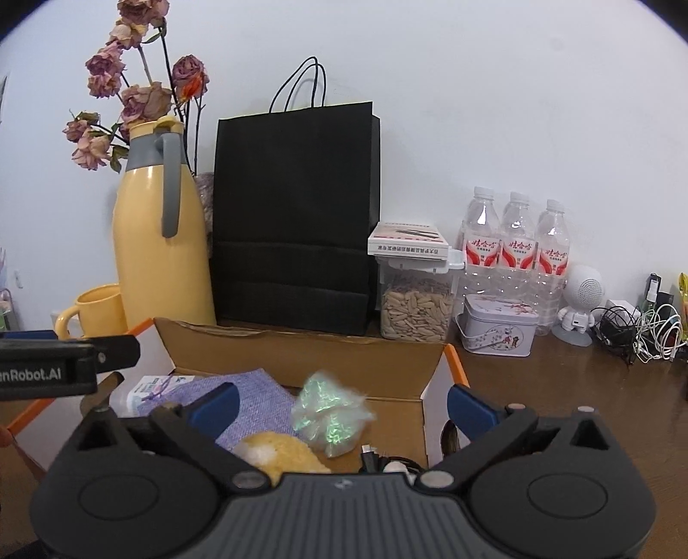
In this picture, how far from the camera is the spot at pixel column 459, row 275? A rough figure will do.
Approximately 39 centimeters.
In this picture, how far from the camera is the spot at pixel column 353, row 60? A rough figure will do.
Approximately 42 centimeters.
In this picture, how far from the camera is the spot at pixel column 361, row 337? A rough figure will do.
Approximately 30 centimeters.
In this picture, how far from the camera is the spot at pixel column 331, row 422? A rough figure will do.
Approximately 22 centimeters.
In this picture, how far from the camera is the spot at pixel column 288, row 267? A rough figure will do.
Approximately 46 centimeters.
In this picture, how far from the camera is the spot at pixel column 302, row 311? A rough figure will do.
Approximately 47 centimeters.
